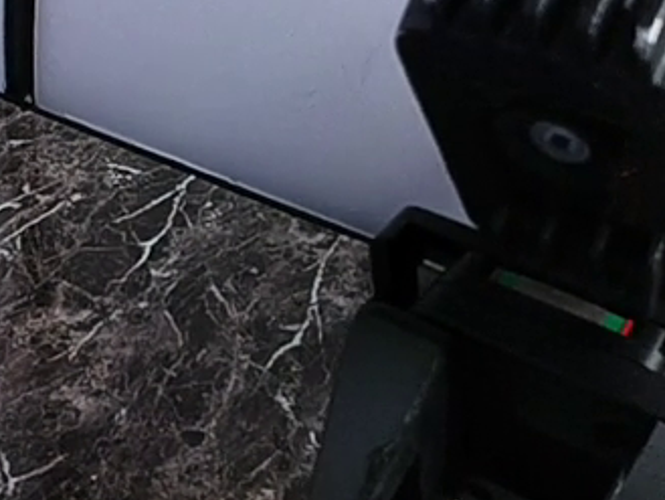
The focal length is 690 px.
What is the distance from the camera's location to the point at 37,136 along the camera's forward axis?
740mm

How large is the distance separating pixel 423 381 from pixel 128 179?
2.097 feet

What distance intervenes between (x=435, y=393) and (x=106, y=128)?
82.1 centimetres

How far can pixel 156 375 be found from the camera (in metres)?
0.518

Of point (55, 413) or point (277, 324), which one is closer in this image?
point (55, 413)

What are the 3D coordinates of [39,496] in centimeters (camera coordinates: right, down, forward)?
(-19.7, 16.3, 41.7)

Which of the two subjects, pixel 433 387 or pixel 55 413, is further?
pixel 55 413

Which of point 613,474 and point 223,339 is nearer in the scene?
point 613,474

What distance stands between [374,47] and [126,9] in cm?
30.7

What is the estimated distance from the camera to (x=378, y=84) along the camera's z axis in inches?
26.92

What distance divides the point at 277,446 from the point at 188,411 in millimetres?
70

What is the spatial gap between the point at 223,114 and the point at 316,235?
0.195 m

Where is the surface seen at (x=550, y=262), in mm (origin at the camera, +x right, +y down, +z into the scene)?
(40, 2, 122)

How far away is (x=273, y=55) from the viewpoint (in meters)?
0.714

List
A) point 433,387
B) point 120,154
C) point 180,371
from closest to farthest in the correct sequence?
point 433,387 → point 180,371 → point 120,154

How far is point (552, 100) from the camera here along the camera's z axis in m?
0.076

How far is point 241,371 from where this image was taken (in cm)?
54.0

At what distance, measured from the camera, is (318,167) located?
2.511ft

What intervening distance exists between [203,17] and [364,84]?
19.6cm

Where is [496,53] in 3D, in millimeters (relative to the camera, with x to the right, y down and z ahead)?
(18, -21, 72)

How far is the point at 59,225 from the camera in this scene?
0.628m

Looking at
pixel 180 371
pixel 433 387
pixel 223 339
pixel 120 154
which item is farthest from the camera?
pixel 120 154

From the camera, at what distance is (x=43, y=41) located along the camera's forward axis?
827 millimetres
